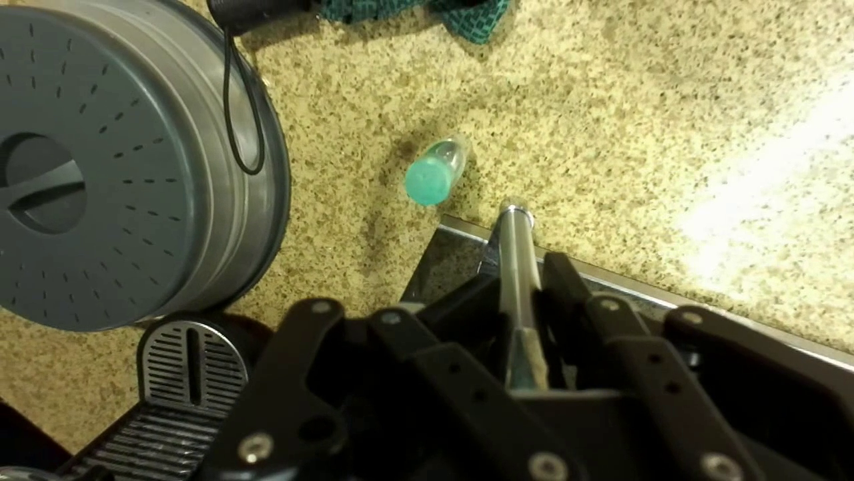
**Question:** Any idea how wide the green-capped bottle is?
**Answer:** The green-capped bottle: about 24 millimetres.

